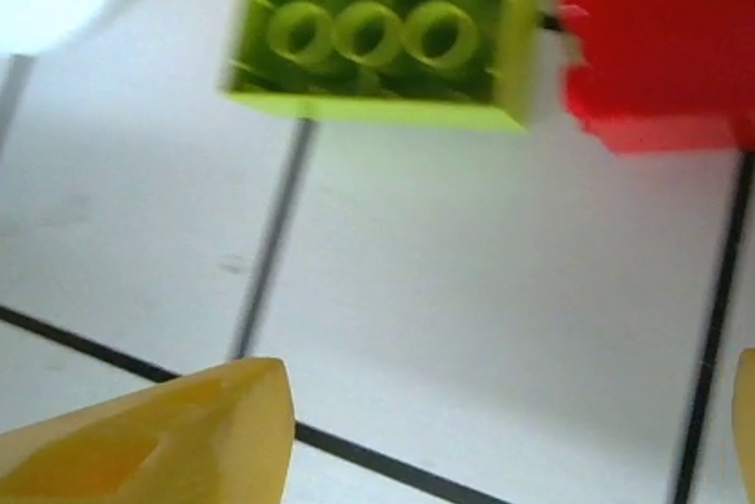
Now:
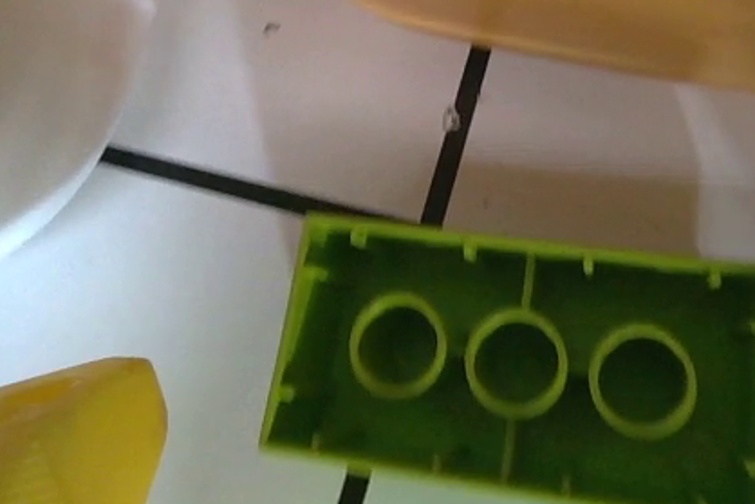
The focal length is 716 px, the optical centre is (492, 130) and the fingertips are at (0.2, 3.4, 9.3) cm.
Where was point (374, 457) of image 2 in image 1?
[286, 94]
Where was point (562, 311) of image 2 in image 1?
[403, 7]
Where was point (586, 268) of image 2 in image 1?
out of view
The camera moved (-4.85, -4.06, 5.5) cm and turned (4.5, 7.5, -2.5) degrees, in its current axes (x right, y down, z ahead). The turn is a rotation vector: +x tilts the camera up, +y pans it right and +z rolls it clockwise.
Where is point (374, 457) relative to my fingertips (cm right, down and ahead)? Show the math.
Same point in image 1: (286, 94)
Lens distortion: small
Without the rotation = (286, 94) rotated by (-4.5, -7.5, 2.5) degrees = (181, 138)
Parallax in y = 138 − 457 = -319 px
Pixels from centre = 138 − 130 = 8 px
Depth = (focal length × move down − pixels from centre × move ahead) / parallax = (716 × (-4.06) − 8 × 5.5) / (-319) = (-2906.96 − 44) / (-319) = -2950.96 / (-319) = 9.3 cm
Right of the camera = (x − centre x) × depth / focal length = (374 − 492) × 9.3 / 716 = -1.5 cm
Down from the camera = (y − centre y) × depth / focal length = (457 − 130) × 9.3 / 716 = 4.2 cm
From the fingertips = (right, down, depth) − fingertips = (-1.5, 4.2, 9.3) − (0.2, 3.4, 9.3) = (-1.7, 0.8, 0.0) cm
Would the fingertips close on that exact spot? yes
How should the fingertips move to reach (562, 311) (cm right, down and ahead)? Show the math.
Same point in image 1: (403, 7)
Lens distortion: small
Without the rotation = (403, 7) rotated by (-4.5, -7.5, 2.5) degrees = (312, 56)
Parallax in y = 56 − 311 = -255 px
Pixels from centre = 56 − 130 = -74 px
Depth = (focal length × move down − pixels from centre × move ahead) / parallax = (716 × (-4.06) − (-74) × 5.5) / (-255) = (-2906.96 − (-407)) / (-255) = -2499.96 / (-255) = 9.8 cm
Right of the camera = (x − centre x) × depth / focal length = (562 − 492) × 9.8 / 716 = 1.0 cm
Down from the camera = (y − centre y) × depth / focal length = (311 − 130) × 9.8 / 716 = 2.5 cm
From the fingertips = (right, down, depth) − fingertips = (1.0, 2.5, 9.8) − (0.2, 3.4, 9.3) = (0.8, -0.9, 0.5) cm
Would the fingertips close on that exact spot? maybe
